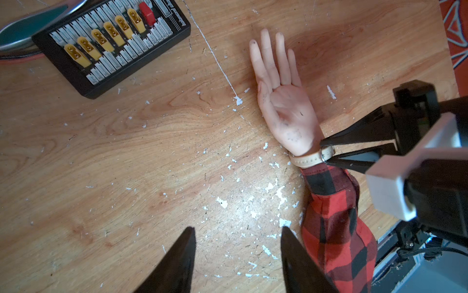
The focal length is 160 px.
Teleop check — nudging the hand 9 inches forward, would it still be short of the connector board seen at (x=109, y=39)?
Nope
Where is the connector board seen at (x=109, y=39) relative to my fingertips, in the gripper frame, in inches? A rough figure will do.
5 inches left, 4 inches up, 6 inches forward
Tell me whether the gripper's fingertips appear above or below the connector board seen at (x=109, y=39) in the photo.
Below
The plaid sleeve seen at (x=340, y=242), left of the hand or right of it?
Right
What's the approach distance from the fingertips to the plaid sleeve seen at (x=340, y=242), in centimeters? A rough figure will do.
~8 centimeters
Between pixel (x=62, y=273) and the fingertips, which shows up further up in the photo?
The fingertips
